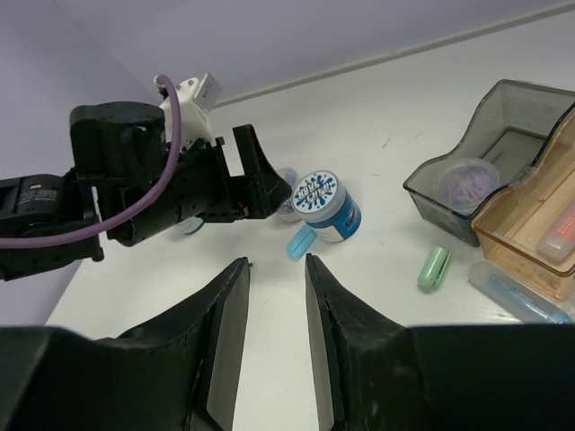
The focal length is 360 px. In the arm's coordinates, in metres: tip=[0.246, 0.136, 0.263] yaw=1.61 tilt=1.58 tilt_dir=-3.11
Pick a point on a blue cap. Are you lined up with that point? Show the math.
Blue cap: at (304, 238)
Going straight down, the gripper lands at: (424, 393)
Error right in the picture ~ -0.099 m
Error up in the picture ~ 0.193 m
Picture right, in the arm's axes = (cos(yaw), sin(yaw)) = (cos(1.61), sin(1.61)) = (-0.039, 0.999)
Picture up, in the arm's axes = (-sin(yaw), cos(yaw)) = (-0.999, -0.039)
Move = error right * picture right + error up * picture up = -0.099 * (-0.039, 0.999) + 0.193 * (-0.999, -0.039) = (-0.189, -0.106) m
New position = tip + move = (0.246, 0.136) + (-0.189, -0.106) = (0.057, 0.030) m
Distance to move = sqrt((-0.189)**2 + (-0.106)**2) = 0.217 m
Lined up (within 0.02 m)? 0.217 >= 0.02, so no
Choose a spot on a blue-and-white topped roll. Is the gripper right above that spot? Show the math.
Blue-and-white topped roll: at (322, 201)
Going straight down, the gripper lands at: (424, 393)
Error right in the picture ~ -0.047 m
Error up in the picture ~ 0.189 m
Picture right, in the arm's axes = (cos(yaw), sin(yaw)) = (cos(1.61), sin(1.61)) = (-0.039, 0.999)
Picture up, in the arm's axes = (-sin(yaw), cos(yaw)) = (-0.999, -0.039)
Move = error right * picture right + error up * picture up = -0.047 * (-0.039, 0.999) + 0.189 * (-0.999, -0.039) = (-0.187, -0.054) m
New position = tip + move = (0.246, 0.136) + (-0.187, -0.054) = (0.059, 0.082) m
Distance to move = sqrt((-0.187)**2 + (-0.054)**2) = 0.195 m
Lined up (within 0.02 m)? 0.195 >= 0.02, so no
